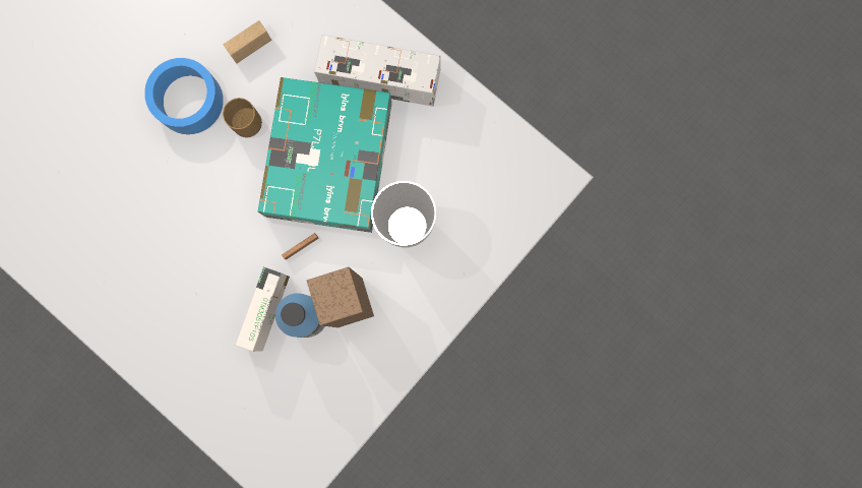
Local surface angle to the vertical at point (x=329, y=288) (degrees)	90
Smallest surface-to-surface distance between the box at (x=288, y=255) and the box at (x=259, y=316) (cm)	2
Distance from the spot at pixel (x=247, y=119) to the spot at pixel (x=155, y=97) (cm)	13
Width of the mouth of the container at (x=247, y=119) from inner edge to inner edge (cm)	4
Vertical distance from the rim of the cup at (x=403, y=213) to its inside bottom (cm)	13
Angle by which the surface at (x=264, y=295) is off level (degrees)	0
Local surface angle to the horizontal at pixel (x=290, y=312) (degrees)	0
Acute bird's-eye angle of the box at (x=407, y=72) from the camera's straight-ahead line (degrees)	75
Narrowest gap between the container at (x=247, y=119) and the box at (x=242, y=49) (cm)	7
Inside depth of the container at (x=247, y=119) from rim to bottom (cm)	5
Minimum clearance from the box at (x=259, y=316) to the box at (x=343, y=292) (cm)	6
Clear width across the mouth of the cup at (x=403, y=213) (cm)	8
